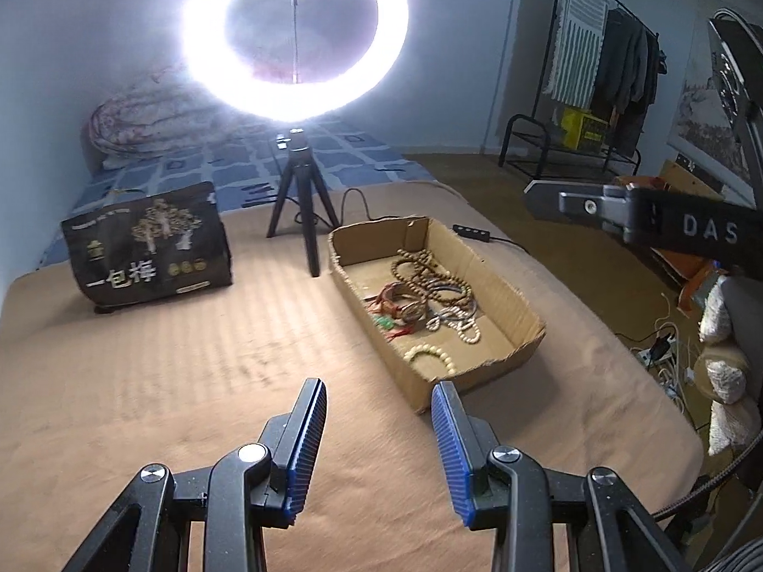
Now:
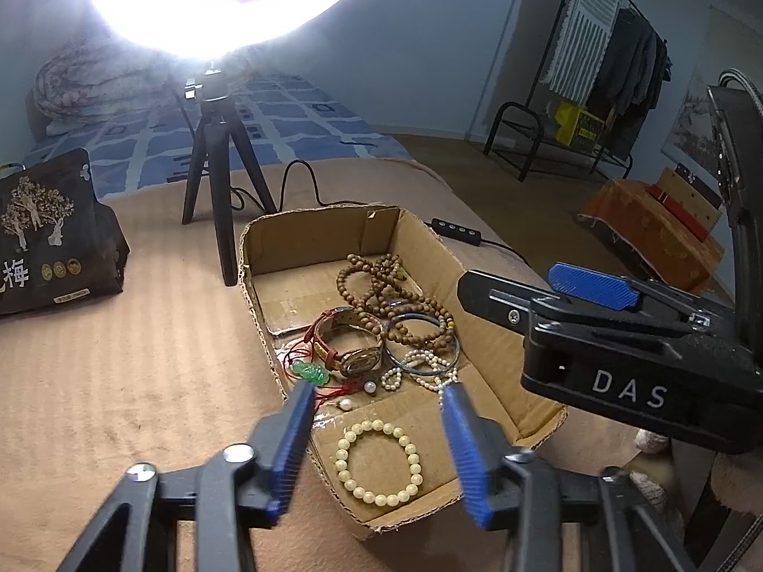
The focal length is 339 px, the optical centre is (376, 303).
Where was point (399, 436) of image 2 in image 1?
[440, 354]
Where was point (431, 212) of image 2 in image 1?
[452, 219]
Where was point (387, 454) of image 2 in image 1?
[433, 365]
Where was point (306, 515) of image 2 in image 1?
[385, 403]
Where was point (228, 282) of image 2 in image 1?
[314, 274]
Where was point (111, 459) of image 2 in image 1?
[245, 385]
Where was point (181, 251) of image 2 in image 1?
[273, 255]
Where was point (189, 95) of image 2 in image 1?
[281, 146]
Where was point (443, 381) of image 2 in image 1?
[465, 325]
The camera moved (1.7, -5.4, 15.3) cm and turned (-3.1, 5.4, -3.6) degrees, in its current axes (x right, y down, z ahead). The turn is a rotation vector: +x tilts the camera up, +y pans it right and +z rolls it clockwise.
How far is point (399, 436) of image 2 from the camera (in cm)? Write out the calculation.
Match in image 1: (440, 354)
Lens distortion: too large to triangulate
Estimated depth ≈ 22.3 cm
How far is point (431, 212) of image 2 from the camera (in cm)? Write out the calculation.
Match in image 1: (452, 219)
Lens distortion: small
Without the rotation = (452, 219) rotated by (3.1, -5.4, 3.6) degrees = (426, 205)
Disparity in y = 205 - 212 = -7 px, too small to triangulate
Estimated depth ≈ 48.1 cm
